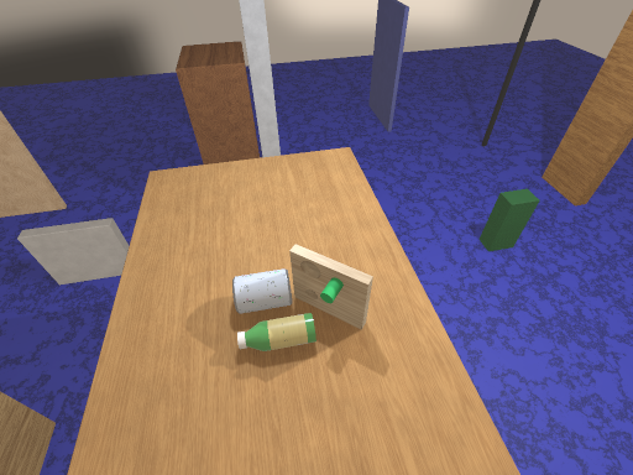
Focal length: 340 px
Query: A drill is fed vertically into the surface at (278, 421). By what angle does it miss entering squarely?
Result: About 0°
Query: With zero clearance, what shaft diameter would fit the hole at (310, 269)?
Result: About 0.044 metres
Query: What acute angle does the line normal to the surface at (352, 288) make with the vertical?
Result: About 90°
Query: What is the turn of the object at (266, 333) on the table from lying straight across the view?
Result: About 11°
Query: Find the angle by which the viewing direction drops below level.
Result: About 45°
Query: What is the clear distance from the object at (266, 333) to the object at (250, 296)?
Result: About 0.031 metres
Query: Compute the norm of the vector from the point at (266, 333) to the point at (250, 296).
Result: About 0.082 metres
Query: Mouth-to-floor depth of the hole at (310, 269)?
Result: About 0.016 metres
